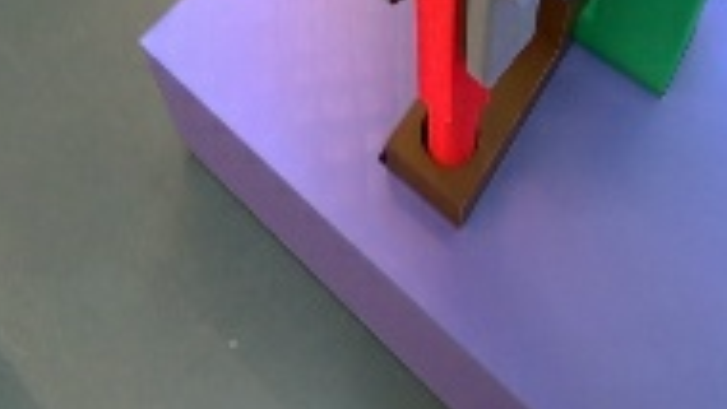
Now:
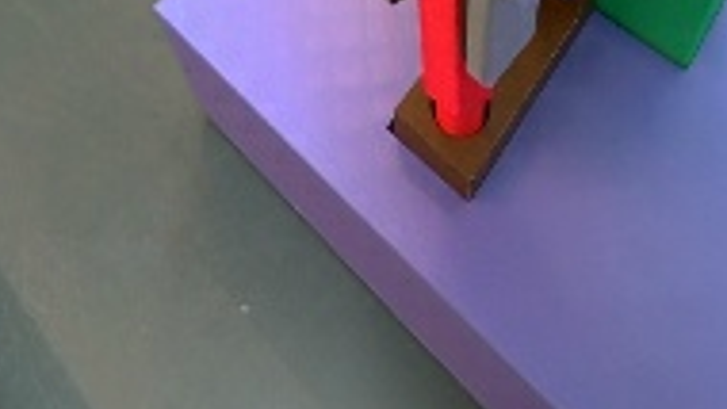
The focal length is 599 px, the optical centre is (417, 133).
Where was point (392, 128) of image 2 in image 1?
[383, 158]
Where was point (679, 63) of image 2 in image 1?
[655, 91]
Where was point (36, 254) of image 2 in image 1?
[12, 295]
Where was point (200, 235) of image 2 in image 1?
[185, 270]
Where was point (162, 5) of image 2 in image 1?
[147, 39]
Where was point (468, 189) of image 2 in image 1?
[460, 215]
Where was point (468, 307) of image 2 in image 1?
[463, 333]
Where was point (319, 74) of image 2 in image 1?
[309, 107]
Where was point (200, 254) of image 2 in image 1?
[185, 289]
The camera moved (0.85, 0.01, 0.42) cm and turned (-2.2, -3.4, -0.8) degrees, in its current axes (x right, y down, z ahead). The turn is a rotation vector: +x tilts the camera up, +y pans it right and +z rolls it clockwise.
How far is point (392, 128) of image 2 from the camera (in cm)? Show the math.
Same point in image 1: (383, 158)
Lens distortion: small
Corrected for the turn = (383, 158) rotated by (2.2, 3.4, 0.8) degrees = (418, 135)
Parallax in x = 418 − 392 = 26 px
Pixels from centre = 418 − 417 = 1 px
Depth = (focal length × move right − pixels from centre × move ahead) / parallax = (599 × 0.85 − 1 × 0.42) / 26 = (509.15 − 0.42) / 26 = 508.73 / 26 = 19.6 cm
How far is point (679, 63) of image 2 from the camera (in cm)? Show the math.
Same point in image 1: (655, 91)
Lens distortion: small, but non-square pixels can throw off triangulation
Depth by eye ≈ 19.8 cm
